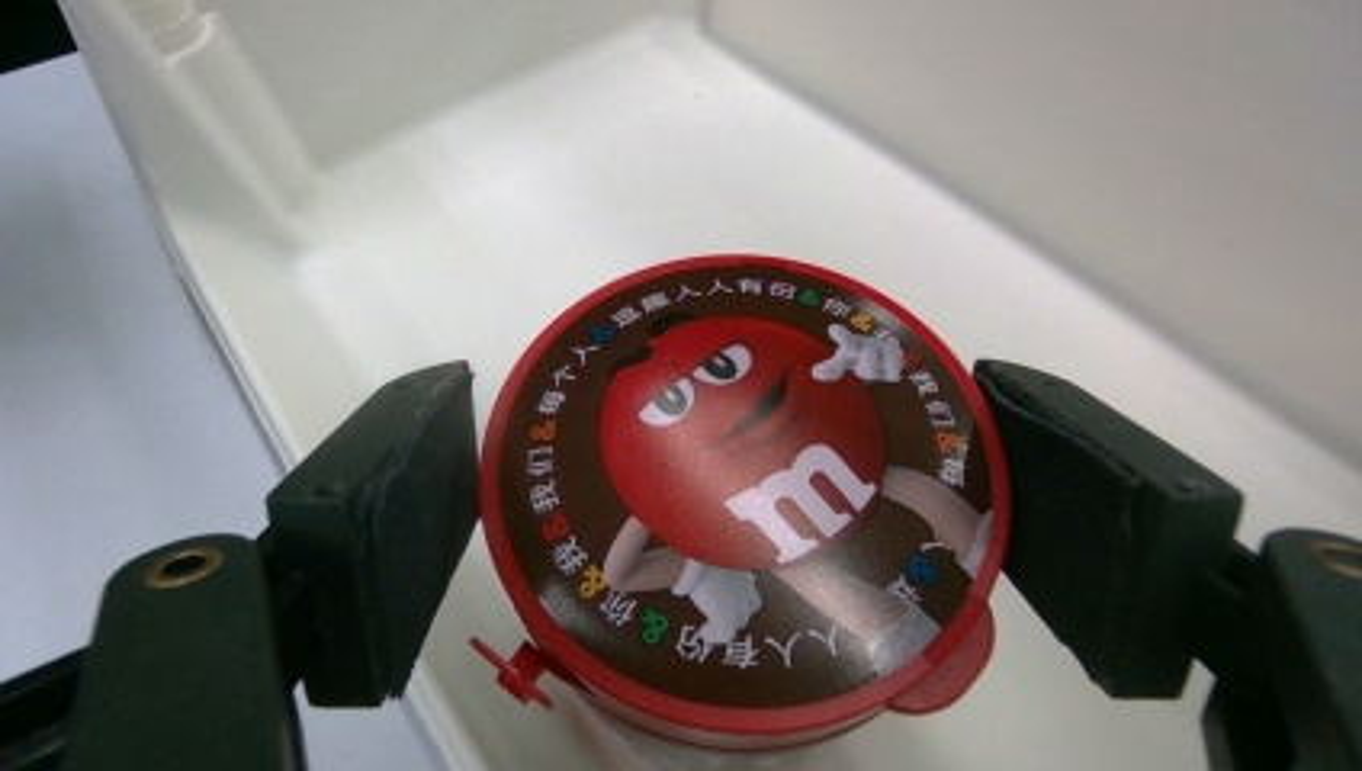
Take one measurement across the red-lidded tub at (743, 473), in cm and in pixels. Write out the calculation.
Actual size ≈ 5.4 cm
Edges: (482, 492), (1008, 510)
Size in the image = √((1008 - 482)² + (510 - 492)²) = 526 px
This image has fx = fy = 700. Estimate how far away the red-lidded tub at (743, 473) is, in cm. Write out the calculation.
Depth = focal length × actual size / size in the image = 700 × 5.4 / 526 = 7.2 cm
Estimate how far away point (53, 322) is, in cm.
20.1
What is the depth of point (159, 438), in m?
0.179
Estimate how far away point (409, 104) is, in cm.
22.7
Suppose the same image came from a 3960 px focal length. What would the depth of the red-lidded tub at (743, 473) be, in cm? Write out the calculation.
Depth = focal length × actual size / size in the image = 3960 × 5.4 / 526 = 40.7 cm
